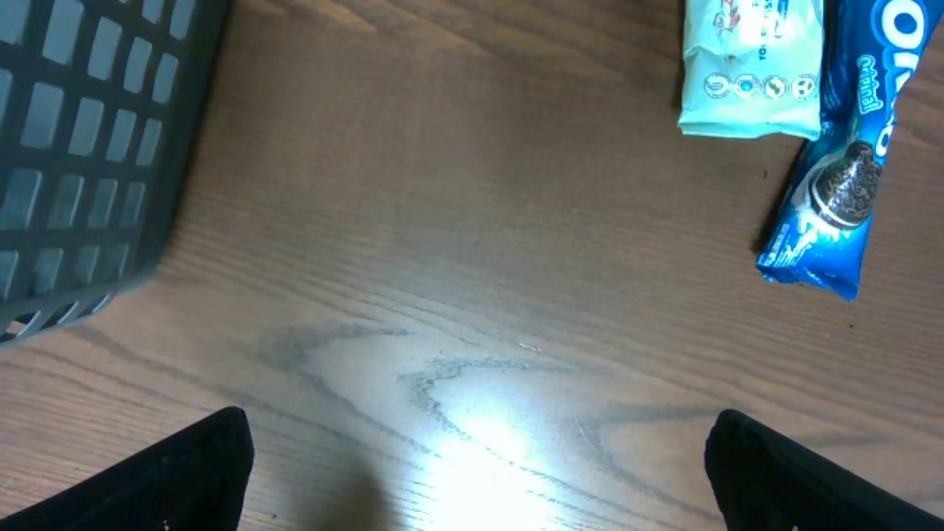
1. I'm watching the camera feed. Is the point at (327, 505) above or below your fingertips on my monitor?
below
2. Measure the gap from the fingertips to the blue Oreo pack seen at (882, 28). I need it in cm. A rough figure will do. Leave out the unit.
30
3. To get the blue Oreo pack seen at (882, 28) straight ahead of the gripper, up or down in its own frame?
up
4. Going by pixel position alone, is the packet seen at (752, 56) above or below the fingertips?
above
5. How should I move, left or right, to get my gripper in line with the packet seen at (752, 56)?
right
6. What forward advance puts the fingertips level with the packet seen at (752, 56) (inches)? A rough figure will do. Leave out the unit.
8
